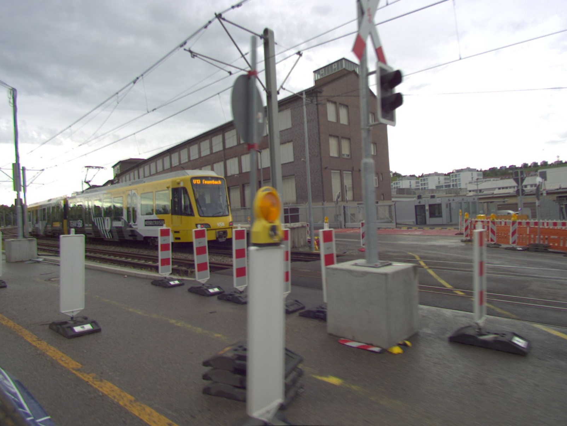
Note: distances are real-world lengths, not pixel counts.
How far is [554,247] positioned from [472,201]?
25.3 meters

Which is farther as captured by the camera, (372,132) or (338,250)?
(338,250)

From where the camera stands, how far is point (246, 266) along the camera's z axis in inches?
424

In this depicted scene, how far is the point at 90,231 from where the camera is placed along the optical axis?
24.8 metres

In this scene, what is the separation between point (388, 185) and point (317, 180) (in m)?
15.6

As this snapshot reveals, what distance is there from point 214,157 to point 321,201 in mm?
25010

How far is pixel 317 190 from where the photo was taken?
43641 mm

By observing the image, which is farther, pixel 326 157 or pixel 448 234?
pixel 326 157

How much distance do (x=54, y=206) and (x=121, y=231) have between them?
583 inches

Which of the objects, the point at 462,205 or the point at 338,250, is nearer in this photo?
the point at 338,250

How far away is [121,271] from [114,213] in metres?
13.7

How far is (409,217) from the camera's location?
129ft

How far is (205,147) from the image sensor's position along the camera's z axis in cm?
6246

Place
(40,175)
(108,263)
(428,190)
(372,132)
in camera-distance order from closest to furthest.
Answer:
(372,132) → (108,263) → (40,175) → (428,190)

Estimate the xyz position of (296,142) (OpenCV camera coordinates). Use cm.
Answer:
(170, -886, 4591)

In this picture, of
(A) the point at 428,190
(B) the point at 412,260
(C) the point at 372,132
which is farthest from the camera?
(A) the point at 428,190

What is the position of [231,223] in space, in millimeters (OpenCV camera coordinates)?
(-2503, 514, 17296)

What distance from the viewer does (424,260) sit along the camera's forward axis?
10743mm

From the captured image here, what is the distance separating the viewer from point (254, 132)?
3011 mm

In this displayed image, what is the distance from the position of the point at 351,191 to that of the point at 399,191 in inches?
547

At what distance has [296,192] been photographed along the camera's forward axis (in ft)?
151

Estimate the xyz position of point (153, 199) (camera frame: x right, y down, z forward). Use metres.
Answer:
(-6.57, -0.65, 18.20)

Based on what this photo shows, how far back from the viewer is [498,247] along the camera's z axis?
16672mm
